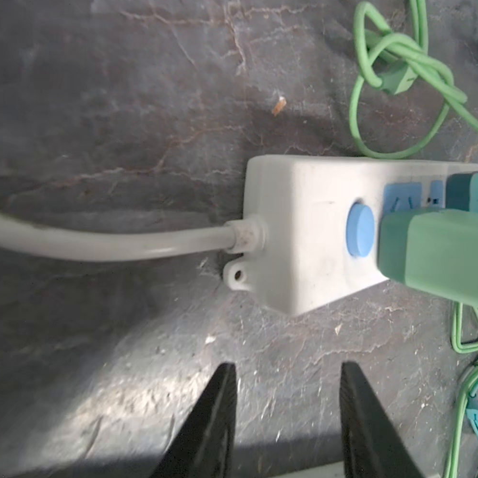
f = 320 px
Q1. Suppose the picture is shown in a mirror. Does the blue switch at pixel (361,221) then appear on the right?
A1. No.

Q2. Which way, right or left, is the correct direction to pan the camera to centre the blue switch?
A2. Right.

